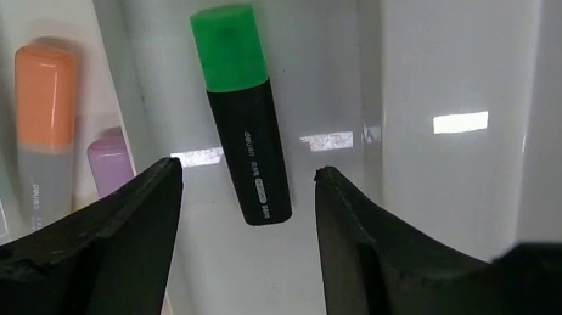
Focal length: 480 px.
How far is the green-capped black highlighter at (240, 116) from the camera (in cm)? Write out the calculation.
Real span ≈ 2.5 cm
Edges: (216, 122), (274, 109)
Apparent span = sqrt((274 - 216)^2 + (122 - 109)^2) = 59 px
Distance from the camera = focal length * real span / apparent span = 480 * 2.5 / 59 = 20.3 cm
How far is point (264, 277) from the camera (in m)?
0.261
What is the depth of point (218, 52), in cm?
19.1
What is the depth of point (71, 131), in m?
0.210
